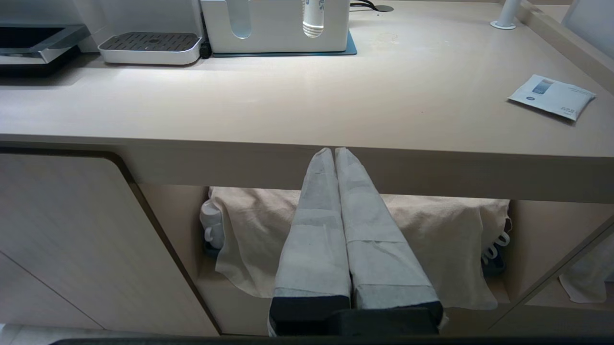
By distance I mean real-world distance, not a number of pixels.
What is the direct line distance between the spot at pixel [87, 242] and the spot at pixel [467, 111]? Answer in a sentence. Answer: They're about 785 mm apart.
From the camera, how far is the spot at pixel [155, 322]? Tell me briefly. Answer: 997 mm, roughly.
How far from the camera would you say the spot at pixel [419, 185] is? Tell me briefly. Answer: Approximately 480 mm.
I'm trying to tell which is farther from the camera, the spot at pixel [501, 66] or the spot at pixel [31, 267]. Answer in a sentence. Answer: The spot at pixel [31, 267] is more distant.
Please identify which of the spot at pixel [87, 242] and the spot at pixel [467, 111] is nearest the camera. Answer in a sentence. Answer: The spot at pixel [467, 111] is nearer.
